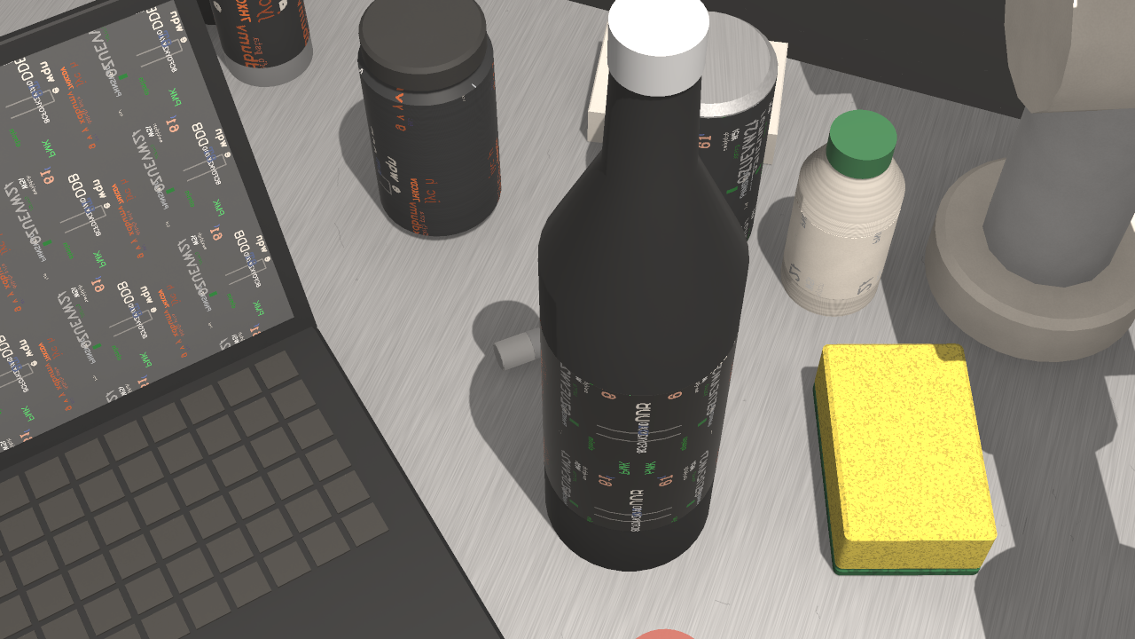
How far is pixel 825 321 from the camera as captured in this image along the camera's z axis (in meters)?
0.750

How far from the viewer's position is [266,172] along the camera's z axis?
0.805m

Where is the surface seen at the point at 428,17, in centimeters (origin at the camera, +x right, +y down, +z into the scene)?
(-6.4, -13.9, 69.6)

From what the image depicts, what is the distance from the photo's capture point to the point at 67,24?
61.6 centimetres

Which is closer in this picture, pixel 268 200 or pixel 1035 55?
pixel 1035 55

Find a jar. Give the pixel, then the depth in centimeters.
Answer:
(431,112), 69.6 centimeters

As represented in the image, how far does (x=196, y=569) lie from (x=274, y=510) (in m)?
0.042

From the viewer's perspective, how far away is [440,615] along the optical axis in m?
0.649

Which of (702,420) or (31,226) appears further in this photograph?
(31,226)

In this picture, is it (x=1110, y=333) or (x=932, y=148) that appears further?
(x=932, y=148)

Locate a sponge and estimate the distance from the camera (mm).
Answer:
(902,461), 662 mm

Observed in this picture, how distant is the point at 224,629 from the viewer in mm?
646

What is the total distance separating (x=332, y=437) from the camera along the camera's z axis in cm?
69.9

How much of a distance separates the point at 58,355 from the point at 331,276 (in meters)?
0.145

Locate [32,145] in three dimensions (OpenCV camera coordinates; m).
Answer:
(-0.224, -0.073, 0.630)

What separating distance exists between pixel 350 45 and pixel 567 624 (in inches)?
14.62

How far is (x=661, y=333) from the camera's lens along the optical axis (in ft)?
1.702

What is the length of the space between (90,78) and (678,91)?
0.294 metres

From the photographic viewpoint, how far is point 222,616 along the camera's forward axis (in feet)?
2.128
